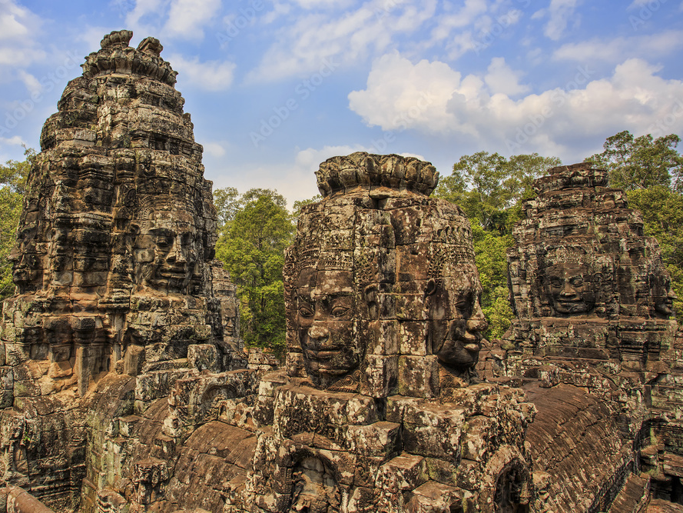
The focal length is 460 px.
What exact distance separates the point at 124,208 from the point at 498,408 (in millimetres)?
7678

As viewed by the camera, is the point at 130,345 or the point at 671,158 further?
the point at 671,158

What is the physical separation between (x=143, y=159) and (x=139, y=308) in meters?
2.85

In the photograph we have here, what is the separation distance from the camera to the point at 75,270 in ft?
28.0

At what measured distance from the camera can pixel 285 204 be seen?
3242cm

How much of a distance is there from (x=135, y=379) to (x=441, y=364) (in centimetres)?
547

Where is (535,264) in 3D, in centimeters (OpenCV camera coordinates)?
(429, 17, 1020)

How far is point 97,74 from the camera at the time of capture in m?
10.1

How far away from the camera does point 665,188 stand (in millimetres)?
25764

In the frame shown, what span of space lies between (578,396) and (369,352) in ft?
16.3

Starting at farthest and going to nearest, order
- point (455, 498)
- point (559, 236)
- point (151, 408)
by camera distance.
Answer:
1. point (559, 236)
2. point (151, 408)
3. point (455, 498)

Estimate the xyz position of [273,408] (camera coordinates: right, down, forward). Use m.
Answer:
(-0.70, 1.57, 4.74)

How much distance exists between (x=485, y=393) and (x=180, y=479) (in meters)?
3.89

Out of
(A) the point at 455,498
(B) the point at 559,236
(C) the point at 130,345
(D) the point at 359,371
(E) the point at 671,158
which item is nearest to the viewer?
(A) the point at 455,498

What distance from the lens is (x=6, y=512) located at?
211 inches

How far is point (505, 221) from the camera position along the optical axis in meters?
30.8

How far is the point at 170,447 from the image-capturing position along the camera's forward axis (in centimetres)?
593

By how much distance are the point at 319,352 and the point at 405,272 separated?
1054 mm

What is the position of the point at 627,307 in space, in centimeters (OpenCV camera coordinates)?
(581, 103, 939)

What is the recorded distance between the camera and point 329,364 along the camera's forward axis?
13.4ft

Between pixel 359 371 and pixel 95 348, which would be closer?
pixel 359 371

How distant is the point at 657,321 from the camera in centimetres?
912

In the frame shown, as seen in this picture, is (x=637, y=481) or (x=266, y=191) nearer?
(x=637, y=481)
